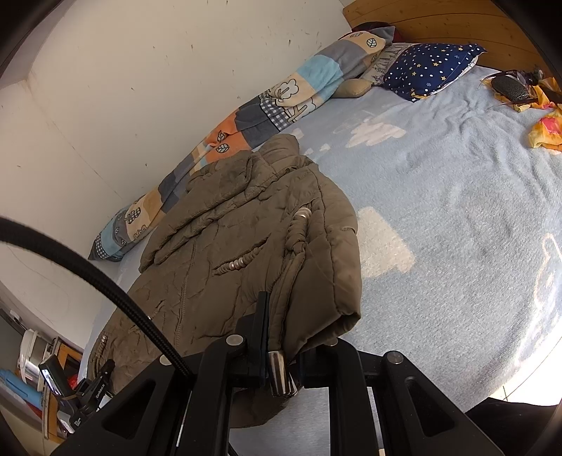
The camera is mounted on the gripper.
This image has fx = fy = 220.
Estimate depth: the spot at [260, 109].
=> Approx. 67.7 cm.
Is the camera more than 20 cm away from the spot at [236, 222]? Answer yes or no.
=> Yes.
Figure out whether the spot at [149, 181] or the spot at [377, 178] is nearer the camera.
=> The spot at [377, 178].
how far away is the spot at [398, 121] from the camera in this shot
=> Approx. 34.3 cm.
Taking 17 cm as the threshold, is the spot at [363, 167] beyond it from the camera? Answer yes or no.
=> Yes.
